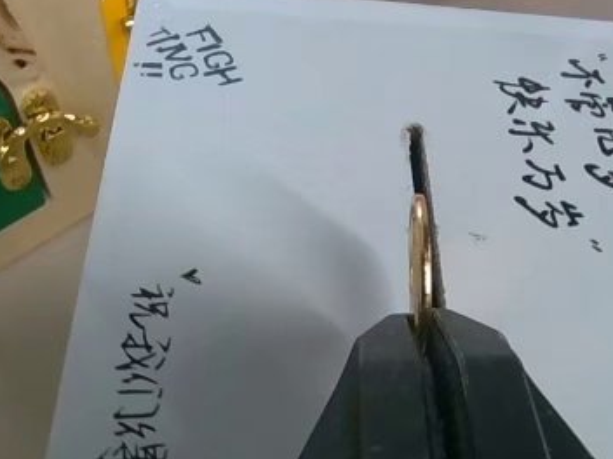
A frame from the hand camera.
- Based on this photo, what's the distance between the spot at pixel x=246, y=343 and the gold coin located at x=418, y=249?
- roughly 0.033 m
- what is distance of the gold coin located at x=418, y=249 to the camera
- roughly 0.117 m
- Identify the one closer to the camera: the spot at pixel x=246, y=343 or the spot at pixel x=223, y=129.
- the spot at pixel x=246, y=343
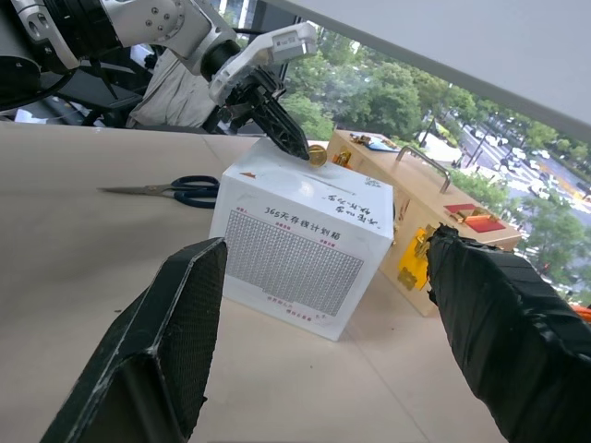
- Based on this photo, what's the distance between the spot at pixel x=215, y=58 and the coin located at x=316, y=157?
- roughly 0.145 m
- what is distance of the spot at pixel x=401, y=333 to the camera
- roughly 0.441 m
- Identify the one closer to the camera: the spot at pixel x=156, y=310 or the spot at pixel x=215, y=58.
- the spot at pixel x=156, y=310
